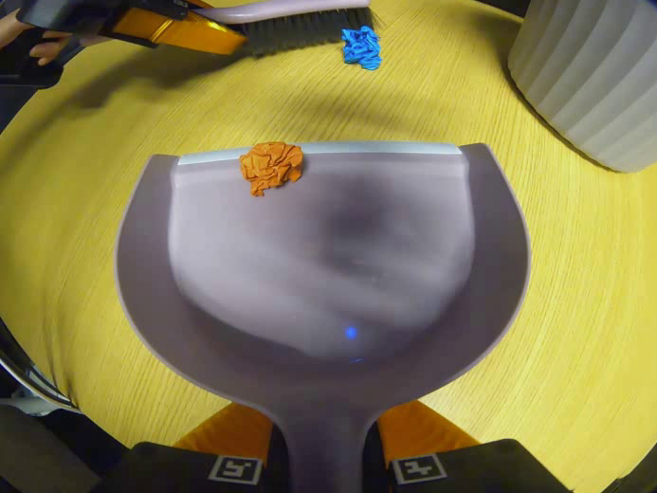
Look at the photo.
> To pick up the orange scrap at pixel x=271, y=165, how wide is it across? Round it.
From the image, the width of the orange scrap at pixel x=271, y=165 is estimated at 4 cm.
